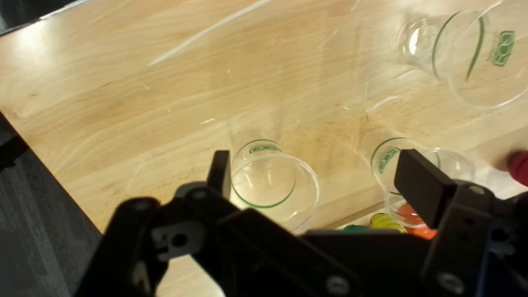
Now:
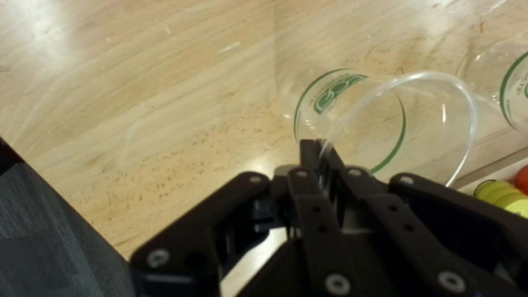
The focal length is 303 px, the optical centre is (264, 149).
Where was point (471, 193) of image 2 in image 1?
[364, 219]
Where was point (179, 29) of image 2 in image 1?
[176, 108]
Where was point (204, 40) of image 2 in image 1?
[192, 116]
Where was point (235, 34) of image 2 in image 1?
[212, 113]
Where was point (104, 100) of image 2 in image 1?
[122, 148]
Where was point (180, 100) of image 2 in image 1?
[173, 151]
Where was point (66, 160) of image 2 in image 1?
[90, 186]
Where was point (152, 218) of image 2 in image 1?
hidden
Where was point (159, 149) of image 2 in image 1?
[156, 182]
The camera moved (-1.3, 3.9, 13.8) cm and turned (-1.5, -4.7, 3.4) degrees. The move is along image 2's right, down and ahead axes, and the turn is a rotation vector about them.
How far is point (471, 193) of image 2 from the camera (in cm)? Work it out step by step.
In image 1: (364, 219)
Lens distortion: small
With the camera's turn undone = (364, 219) rotated by (1.5, 4.7, -3.4) degrees = (396, 206)
Shift in x = 396 − 471 = -75 px
Pixels from centre = 396 − 264 = 132 px
Depth = (focal length × move right − pixels from centre × move ahead) ÷ shift = (303 × (-1.3) − 132 × 13.8) ÷ (-75) = (-393.9 − 1821.6) ÷ (-75) = -2215.5 ÷ (-75) = 29.5 cm
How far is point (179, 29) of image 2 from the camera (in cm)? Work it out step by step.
In image 1: (176, 108)
Lens distortion: small
With the camera's turn undone = (176, 108) rotated by (1.5, 4.7, -3.4) degrees = (200, 105)
Shift in y = 105 − 29 = 76 px
Pixels from centre = 105 − 149 = -44 px
Depth = (focal length × move down − pixels from centre × move ahead) ÷ shift = (303 × 3.9 − (-44) × 13.8) ÷ 76 = (1181.7 − (-607.2)) ÷ 76 = 1788.9 ÷ 76 = 23.5 cm
